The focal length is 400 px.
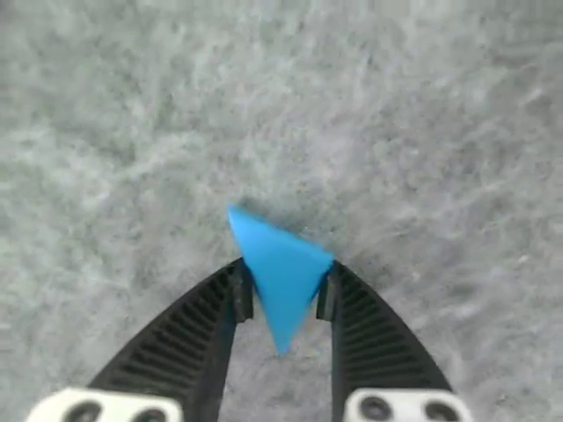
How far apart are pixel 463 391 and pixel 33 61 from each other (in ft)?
0.573

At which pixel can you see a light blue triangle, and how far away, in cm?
(277, 251), 11.7 cm

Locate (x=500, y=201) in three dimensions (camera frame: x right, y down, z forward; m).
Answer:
(0.066, -0.003, 0.126)

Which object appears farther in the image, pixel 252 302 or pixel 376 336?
pixel 252 302

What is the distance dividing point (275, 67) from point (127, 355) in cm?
7.9

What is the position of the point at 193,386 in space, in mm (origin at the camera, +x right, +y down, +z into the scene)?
(-19, 34, 78)

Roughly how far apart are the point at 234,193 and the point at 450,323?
8.8 cm

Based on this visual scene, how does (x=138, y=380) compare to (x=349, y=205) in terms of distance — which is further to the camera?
(x=349, y=205)

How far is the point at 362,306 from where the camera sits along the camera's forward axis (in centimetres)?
10.5

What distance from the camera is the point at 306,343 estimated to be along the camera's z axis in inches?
5.36

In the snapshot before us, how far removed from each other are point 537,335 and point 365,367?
95 mm

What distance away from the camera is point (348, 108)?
0.112 m

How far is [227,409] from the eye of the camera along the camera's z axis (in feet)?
0.467

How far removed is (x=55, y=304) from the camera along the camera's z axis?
12.3 cm

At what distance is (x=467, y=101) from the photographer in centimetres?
11.4

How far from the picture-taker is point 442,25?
0.107m

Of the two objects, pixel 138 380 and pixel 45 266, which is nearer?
pixel 138 380

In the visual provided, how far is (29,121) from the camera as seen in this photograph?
10.4cm
